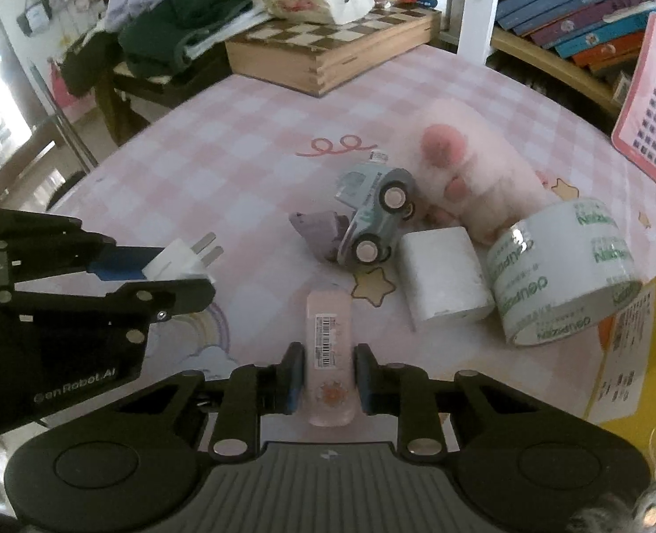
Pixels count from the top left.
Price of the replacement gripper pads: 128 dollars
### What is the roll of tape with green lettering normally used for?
It is normally used for sticking things together or sealing packages.

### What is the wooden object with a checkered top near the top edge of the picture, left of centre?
It is a wooden box with a chessboard-style top.

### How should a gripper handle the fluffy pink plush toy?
Grip its soft body gently and avoid pulling on the fur or small parts.

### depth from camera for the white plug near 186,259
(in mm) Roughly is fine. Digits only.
154

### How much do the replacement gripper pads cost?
The replacement gripper pads cost 128 dollars.

